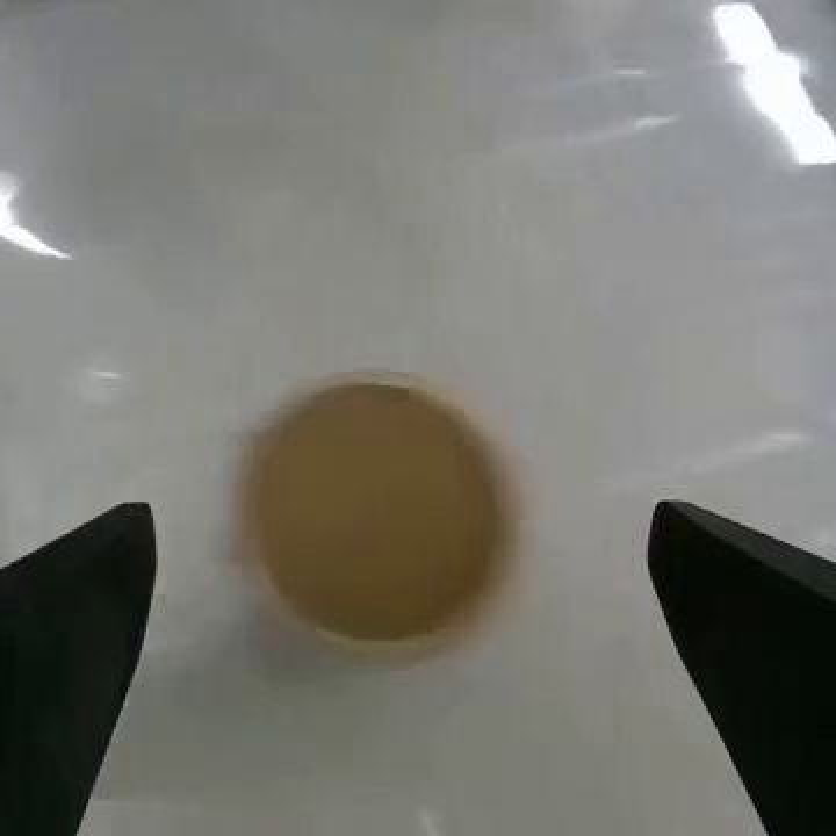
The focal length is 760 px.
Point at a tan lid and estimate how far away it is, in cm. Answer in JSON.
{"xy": [375, 509], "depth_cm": 15.1}
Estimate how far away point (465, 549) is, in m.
0.150
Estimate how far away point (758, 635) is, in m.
0.084
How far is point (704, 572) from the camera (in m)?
0.094
